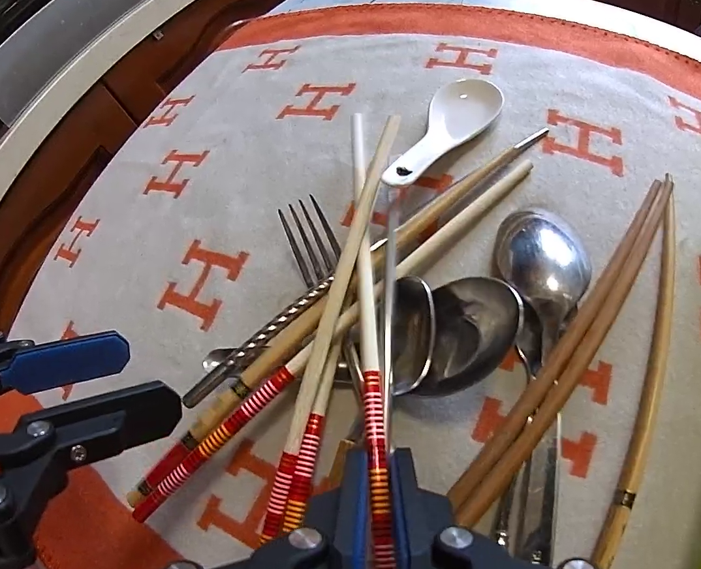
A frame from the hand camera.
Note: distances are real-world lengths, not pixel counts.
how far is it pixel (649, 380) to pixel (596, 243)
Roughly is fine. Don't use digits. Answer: Sixty-six millimetres.
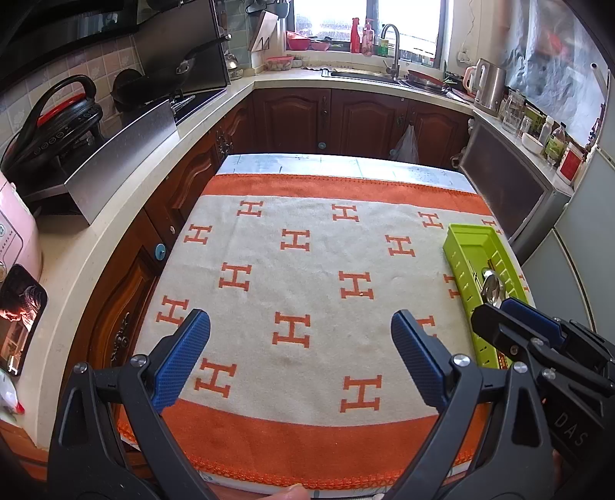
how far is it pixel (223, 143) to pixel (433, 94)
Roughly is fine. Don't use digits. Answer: Nine hundred eighty-three millimetres.
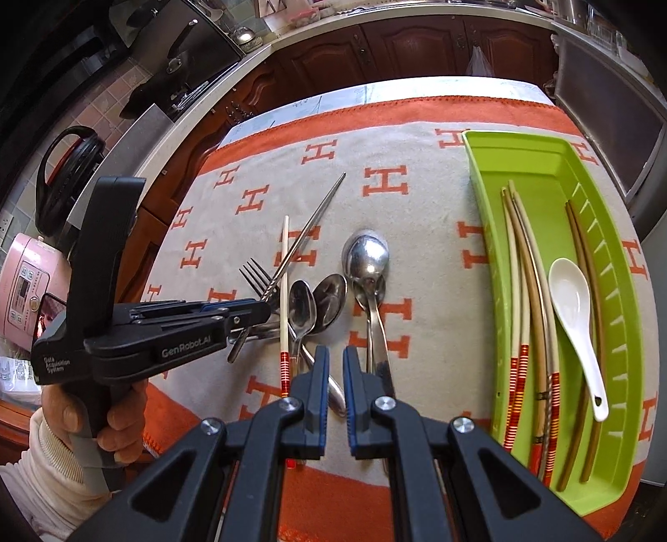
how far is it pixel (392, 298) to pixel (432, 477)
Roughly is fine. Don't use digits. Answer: One hundred fifty-two millimetres.
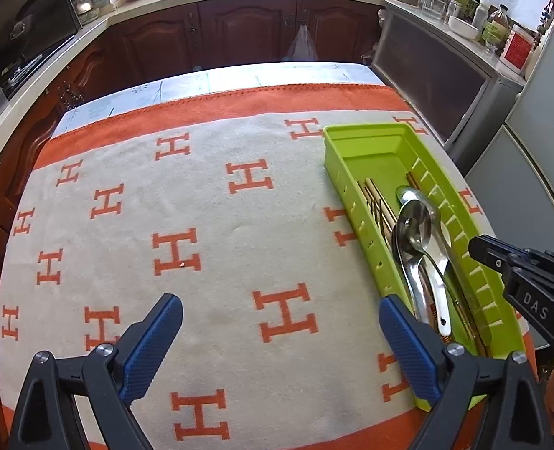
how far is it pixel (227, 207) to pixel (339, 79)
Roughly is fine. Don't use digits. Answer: Three hundred thirty-four millimetres.
